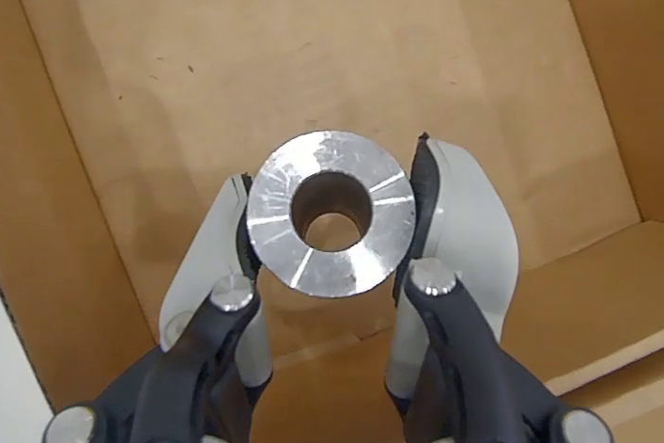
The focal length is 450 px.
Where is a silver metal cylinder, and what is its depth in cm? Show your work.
Pixel: (323, 173)
Opposite edges: (246, 214), (414, 214)
Apparent size = 414 - 246 = 168 px
True size ≈ 4.0 cm
Distance = focal length · true size / apparent size = 450 · 4.0 / 168 = 10.7 cm
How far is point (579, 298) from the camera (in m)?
0.146
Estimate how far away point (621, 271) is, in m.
0.151
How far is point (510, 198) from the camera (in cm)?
17.7
